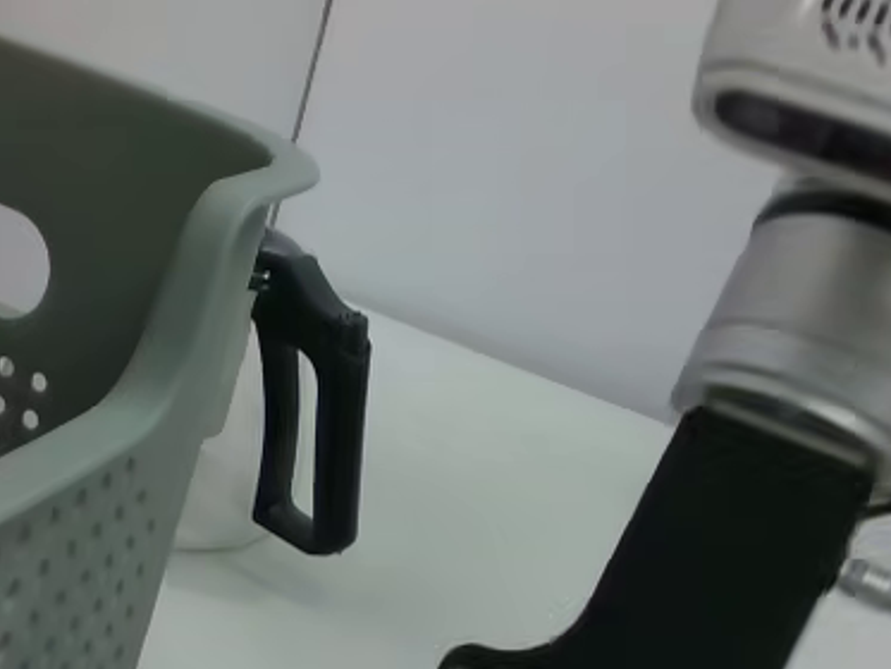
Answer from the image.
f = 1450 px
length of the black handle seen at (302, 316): 10.8 cm
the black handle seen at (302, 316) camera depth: 51.2 cm
